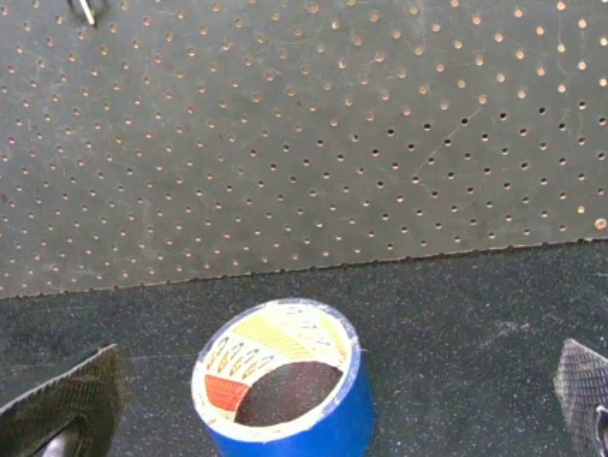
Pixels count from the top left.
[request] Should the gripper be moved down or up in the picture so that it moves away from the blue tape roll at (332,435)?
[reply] up
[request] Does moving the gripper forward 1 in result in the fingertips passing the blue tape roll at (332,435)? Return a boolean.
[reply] false
